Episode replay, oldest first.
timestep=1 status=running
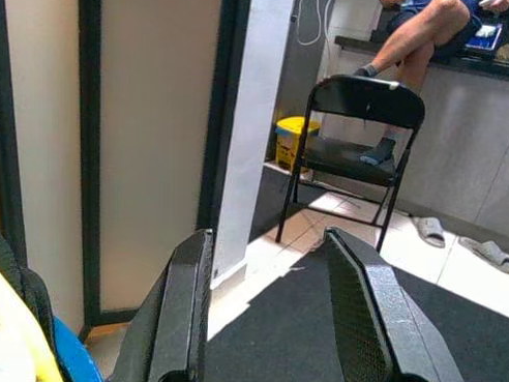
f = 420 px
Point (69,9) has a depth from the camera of 742 millimeters.
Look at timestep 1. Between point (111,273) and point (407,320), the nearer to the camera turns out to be point (407,320).
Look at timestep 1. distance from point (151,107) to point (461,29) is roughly 1257 millimeters
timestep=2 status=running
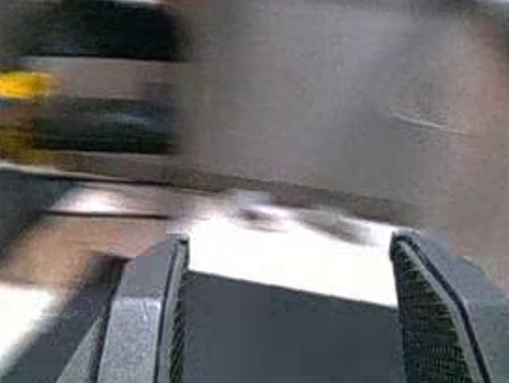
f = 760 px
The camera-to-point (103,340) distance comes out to 82 millimeters.
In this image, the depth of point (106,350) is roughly 79 millimeters.
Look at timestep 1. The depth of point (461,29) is 1574 millimeters.
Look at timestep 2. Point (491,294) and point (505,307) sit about 3 millimeters from each other.
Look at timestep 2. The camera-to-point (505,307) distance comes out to 87 millimeters.
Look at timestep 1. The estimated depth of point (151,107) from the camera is 890 millimeters.
